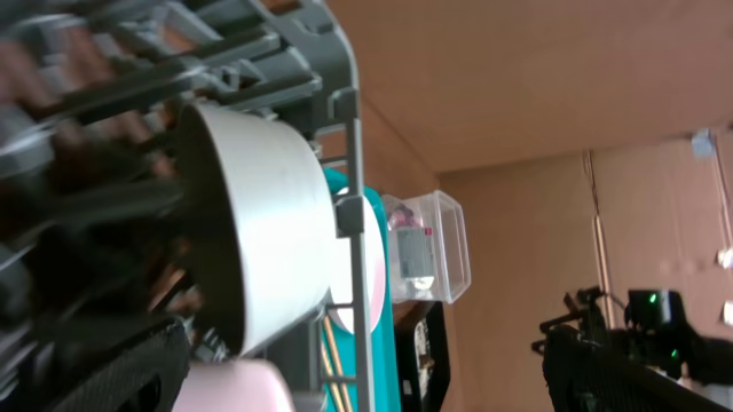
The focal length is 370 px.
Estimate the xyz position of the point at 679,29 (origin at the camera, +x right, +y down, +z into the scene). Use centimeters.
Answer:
(41.3, -23.6, 48.8)

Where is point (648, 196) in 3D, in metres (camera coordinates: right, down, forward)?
(0.780, -0.030, 1.021)

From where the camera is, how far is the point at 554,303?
110.7 cm

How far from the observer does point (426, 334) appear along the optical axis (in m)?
0.82

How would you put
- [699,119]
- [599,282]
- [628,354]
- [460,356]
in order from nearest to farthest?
[628,354] < [699,119] < [599,282] < [460,356]

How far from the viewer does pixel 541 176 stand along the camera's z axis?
1.14 meters

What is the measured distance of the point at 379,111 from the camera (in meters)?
0.71

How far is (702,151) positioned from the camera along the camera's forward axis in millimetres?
977

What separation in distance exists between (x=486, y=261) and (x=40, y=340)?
1.16 metres

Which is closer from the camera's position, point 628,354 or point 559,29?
point 559,29

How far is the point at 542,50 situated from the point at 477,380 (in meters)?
1.02

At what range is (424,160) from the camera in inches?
41.89

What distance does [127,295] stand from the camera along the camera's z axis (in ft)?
0.67

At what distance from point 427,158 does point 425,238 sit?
51.7 cm

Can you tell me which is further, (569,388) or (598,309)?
(598,309)

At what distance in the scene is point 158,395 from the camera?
0.08 meters

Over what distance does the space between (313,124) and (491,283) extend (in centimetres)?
103.4
